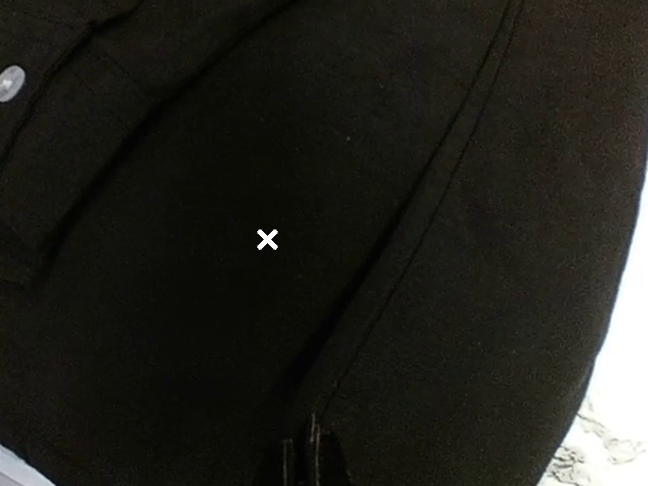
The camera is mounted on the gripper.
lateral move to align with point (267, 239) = Left: 0.2 inches.
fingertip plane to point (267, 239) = 2.1 inches.
